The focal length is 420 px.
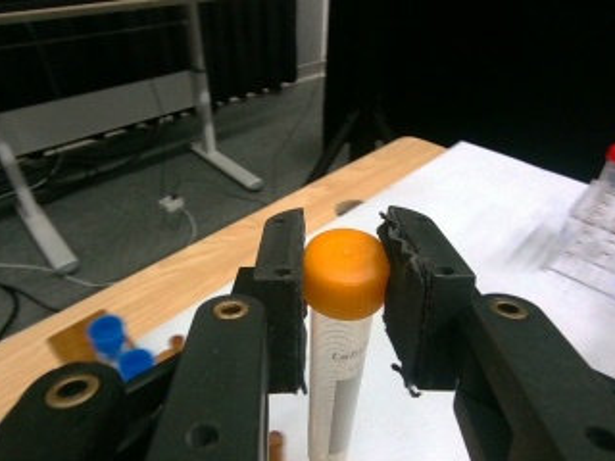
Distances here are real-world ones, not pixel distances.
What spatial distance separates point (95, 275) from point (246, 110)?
1.394 metres

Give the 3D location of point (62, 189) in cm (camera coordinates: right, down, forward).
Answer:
(-99.9, -16.8, 167.9)

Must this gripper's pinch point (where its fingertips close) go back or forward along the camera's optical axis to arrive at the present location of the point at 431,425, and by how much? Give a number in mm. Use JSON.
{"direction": "forward", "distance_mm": 177}

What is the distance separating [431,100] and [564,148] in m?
0.447

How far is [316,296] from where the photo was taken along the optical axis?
0.279ft

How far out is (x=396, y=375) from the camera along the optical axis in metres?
0.320

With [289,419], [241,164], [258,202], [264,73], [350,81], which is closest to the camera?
[289,419]

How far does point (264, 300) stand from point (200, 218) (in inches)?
59.66

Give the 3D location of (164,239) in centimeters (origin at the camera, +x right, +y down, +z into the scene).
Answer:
(-49.5, 3.0, 143.4)

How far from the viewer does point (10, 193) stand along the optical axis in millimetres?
1637

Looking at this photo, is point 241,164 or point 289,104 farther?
point 289,104

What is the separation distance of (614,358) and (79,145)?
7.132 ft

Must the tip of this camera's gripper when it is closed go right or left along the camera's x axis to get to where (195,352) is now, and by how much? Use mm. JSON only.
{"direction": "left", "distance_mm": 26}

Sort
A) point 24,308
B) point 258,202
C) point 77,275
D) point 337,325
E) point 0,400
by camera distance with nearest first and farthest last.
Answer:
point 337,325
point 0,400
point 24,308
point 77,275
point 258,202

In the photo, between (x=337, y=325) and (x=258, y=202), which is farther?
(x=258, y=202)

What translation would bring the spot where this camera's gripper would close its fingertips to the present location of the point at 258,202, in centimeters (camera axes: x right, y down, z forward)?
(-20.1, -11.5, 150.9)

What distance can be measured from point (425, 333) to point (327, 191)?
0.499m

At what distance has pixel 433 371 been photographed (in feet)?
0.258

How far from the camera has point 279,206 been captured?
53.9cm

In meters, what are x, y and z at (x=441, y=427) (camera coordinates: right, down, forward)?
(0.093, 0.137, 0.288)

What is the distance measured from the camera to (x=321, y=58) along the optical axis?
2.805 metres

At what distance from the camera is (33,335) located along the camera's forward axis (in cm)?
36.5

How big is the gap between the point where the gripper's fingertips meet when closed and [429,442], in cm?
22.8

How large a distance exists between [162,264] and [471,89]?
3.394ft

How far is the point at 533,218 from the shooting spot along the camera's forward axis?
49.6 cm

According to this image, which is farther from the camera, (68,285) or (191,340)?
(68,285)

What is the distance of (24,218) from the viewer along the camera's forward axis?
1467 millimetres
